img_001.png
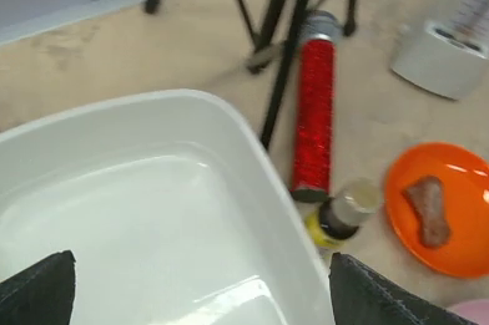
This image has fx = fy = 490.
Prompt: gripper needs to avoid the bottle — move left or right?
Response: Left.

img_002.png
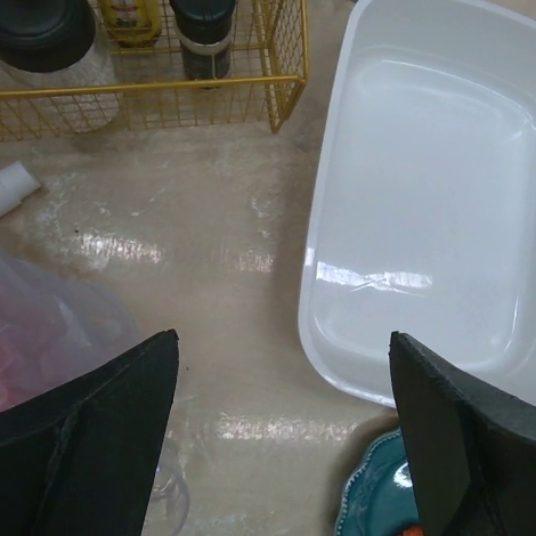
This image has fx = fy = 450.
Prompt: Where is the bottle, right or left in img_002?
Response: Left.

